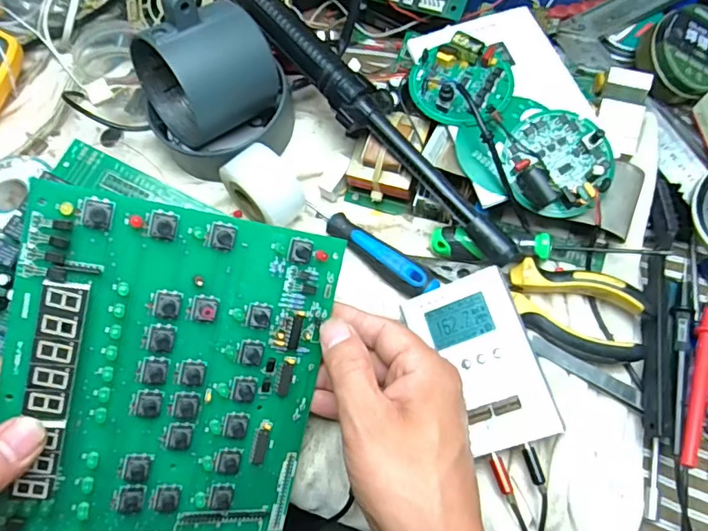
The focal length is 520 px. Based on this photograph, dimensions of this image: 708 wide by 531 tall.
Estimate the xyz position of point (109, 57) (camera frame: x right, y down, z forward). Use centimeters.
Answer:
(-20.8, -17.7, 44.5)

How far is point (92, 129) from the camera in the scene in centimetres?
43.2

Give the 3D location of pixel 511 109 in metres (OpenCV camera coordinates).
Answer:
(0.108, -0.107, 0.361)

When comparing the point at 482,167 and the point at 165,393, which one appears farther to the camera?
the point at 482,167

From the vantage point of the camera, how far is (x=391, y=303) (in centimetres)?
36.7

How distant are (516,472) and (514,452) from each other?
0.01 meters

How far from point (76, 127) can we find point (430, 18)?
0.30 metres

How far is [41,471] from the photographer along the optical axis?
0.833ft

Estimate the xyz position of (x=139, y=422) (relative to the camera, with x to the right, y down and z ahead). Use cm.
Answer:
(-11.4, 8.3, 27.7)

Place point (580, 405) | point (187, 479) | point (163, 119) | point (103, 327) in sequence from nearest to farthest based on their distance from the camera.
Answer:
point (103, 327)
point (187, 479)
point (580, 405)
point (163, 119)

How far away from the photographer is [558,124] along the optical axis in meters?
0.35

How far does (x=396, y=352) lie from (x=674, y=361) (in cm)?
18.2

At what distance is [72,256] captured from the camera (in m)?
0.25

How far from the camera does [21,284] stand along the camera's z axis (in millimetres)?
243

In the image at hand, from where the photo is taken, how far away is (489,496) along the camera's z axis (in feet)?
1.02

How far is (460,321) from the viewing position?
32.8 centimetres

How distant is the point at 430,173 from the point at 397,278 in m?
0.07

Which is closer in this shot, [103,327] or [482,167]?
[103,327]

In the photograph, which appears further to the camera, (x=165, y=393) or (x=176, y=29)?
(x=176, y=29)

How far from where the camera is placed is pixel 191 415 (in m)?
0.28

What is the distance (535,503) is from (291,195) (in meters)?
0.25

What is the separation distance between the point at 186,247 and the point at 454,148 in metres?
0.19

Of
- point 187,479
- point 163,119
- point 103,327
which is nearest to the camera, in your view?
point 103,327
